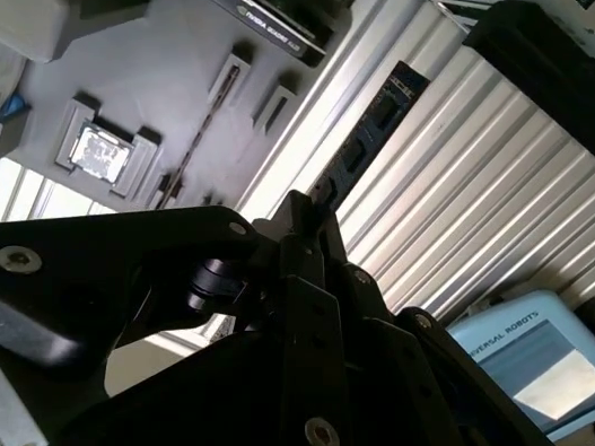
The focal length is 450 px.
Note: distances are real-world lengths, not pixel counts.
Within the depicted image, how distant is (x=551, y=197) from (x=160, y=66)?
0.319m

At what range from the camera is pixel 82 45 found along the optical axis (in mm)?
292

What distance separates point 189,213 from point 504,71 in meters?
0.152

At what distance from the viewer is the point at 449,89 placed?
12.77 inches

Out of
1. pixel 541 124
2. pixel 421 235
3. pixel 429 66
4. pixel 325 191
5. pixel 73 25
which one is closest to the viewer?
pixel 325 191

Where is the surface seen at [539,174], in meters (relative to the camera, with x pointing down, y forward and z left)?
(-0.038, 0.360, -0.192)

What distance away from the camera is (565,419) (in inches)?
18.32

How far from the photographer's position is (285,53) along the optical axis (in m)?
0.302

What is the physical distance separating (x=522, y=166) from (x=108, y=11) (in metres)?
0.308

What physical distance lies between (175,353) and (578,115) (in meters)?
0.393

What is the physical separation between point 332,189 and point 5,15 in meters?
0.136

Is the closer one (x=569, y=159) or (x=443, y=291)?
(x=569, y=159)

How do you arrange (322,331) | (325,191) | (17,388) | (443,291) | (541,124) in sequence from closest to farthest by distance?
1. (17,388)
2. (322,331)
3. (325,191)
4. (541,124)
5. (443,291)

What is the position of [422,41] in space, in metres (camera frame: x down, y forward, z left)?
(-0.123, 0.308, -0.085)

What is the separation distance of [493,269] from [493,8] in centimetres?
27.4

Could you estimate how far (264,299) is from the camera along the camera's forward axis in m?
0.105

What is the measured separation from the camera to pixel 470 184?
14.24 inches

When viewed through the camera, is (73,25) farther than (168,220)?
Yes

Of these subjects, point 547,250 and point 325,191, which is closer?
point 325,191

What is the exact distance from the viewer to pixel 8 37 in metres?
0.165

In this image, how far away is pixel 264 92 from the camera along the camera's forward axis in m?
0.313

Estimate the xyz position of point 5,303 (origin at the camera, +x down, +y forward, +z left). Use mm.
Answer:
(12, 63, 43)

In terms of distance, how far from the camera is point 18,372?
0.211 ft
